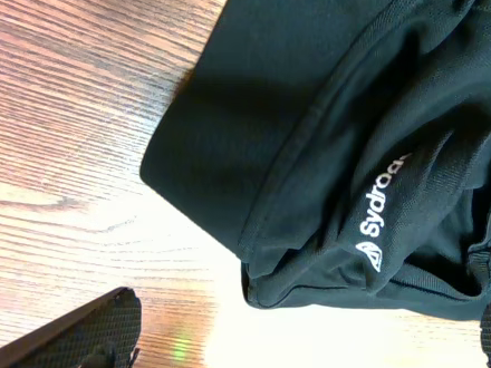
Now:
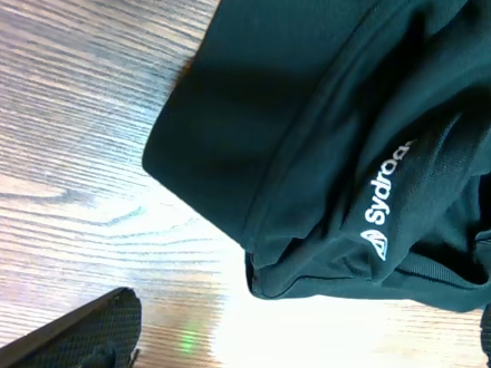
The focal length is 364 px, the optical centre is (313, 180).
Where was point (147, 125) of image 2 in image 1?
[146, 135]
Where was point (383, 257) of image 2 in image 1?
[377, 268]
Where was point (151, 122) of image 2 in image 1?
[149, 131]
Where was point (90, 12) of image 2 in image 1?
[91, 25]
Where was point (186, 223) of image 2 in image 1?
[182, 232]
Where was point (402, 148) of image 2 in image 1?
[396, 163]
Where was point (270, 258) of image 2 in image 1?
[266, 268]
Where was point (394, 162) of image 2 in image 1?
[388, 176]
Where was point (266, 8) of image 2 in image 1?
[264, 23]
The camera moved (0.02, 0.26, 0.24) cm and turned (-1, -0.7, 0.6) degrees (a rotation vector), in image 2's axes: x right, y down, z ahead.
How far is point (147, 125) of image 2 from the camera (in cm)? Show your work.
Match in image 1: (146, 135)
Lens distortion: small
Without the rotation = (146, 135) rotated by (1, 0.7, -0.6) degrees = (150, 131)
Parallax in y = 131 - 125 = 6 px, too small to triangulate
Estimated depth ~ 18.5 cm
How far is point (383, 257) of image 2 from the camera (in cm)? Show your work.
Match in image 1: (377, 268)
Lens distortion: small
Without the rotation = (377, 268) rotated by (1, 0.7, -0.6) degrees = (382, 261)
Parallax in y = 261 - 257 = 4 px, too small to triangulate
Estimated depth ~ 16.3 cm
